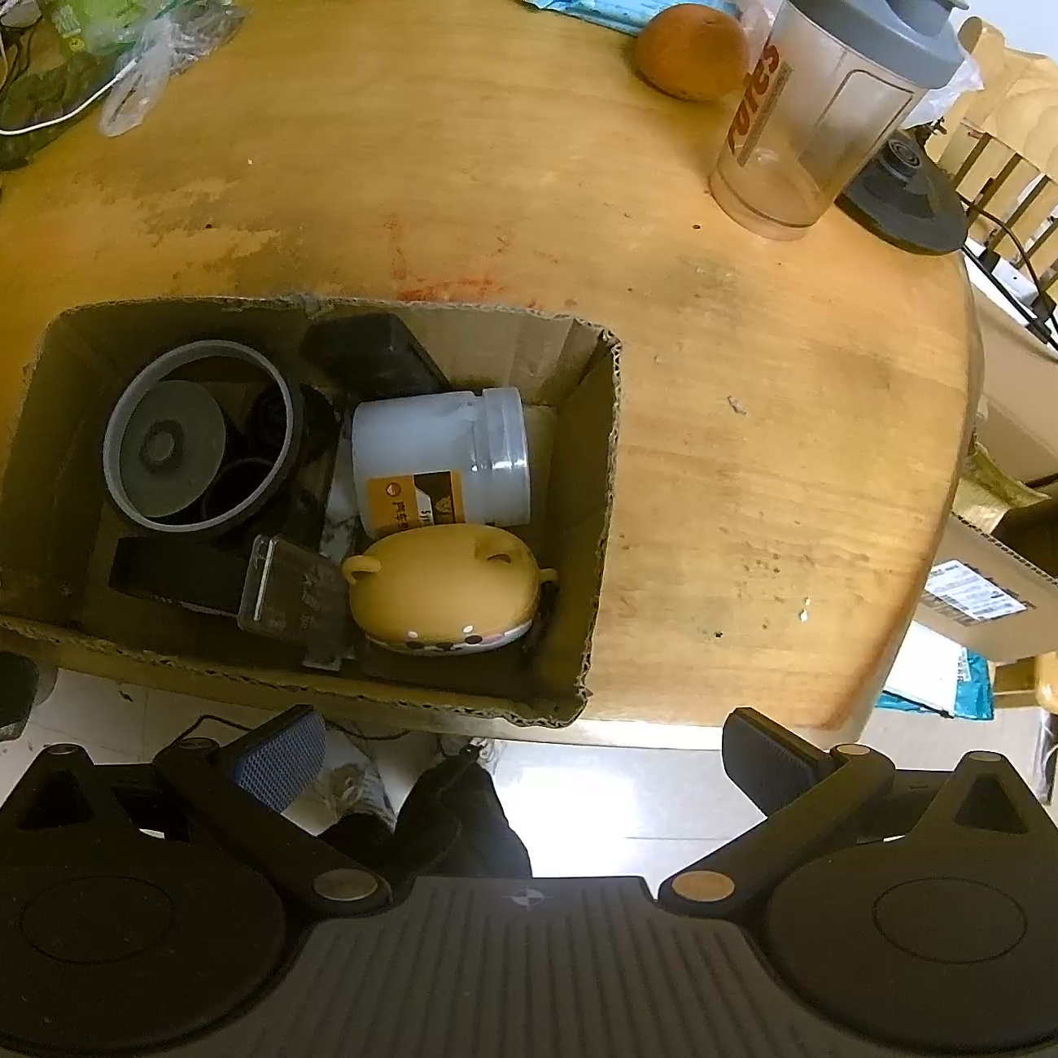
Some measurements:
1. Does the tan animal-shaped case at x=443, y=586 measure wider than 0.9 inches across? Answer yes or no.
yes
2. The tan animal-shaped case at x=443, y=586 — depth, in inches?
7.9 inches
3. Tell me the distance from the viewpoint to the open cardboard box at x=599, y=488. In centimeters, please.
19.5 centimeters
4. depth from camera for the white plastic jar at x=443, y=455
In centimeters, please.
20.8 centimeters
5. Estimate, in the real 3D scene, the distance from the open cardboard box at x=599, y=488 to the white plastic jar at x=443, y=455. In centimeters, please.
5.5 centimeters
